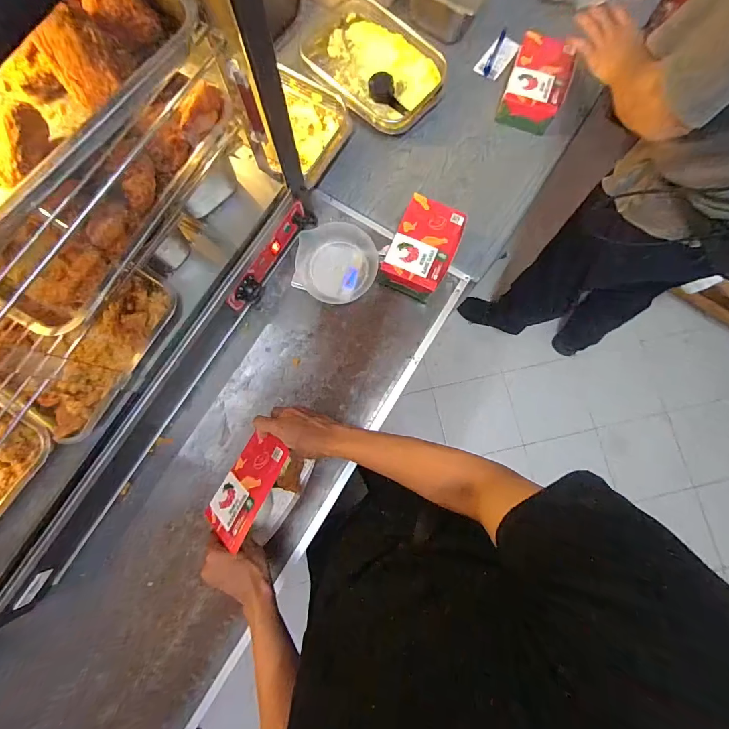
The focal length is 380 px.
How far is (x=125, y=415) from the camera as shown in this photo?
59.9 cm

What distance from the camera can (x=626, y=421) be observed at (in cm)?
146.5

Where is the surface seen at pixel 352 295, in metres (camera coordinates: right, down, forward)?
(-0.025, -0.136, 0.751)

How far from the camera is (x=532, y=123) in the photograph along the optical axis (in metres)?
0.797

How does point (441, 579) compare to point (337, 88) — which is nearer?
point (441, 579)

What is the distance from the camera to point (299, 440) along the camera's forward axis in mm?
593

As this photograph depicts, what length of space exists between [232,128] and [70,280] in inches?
12.05

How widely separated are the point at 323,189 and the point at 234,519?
65.6 cm

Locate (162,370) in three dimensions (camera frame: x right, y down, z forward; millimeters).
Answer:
(-328, 10, 617)

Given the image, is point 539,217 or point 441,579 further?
point 539,217

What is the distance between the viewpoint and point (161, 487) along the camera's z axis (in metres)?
0.724

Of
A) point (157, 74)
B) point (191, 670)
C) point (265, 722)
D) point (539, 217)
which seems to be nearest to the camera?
point (157, 74)

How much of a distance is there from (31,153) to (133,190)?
13.1 centimetres

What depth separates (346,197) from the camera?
807mm

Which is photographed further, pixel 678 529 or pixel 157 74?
pixel 678 529

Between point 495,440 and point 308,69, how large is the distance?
129.7cm

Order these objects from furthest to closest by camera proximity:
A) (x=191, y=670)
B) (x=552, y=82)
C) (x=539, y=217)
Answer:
(x=539, y=217) > (x=552, y=82) > (x=191, y=670)

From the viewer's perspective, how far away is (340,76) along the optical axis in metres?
0.835

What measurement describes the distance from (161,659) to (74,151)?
2.604ft

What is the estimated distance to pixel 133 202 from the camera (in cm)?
50.0

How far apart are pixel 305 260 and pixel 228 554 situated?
52.7 centimetres

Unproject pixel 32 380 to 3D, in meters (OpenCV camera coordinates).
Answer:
(-0.440, 0.022, 0.504)

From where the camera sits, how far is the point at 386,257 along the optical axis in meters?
0.710
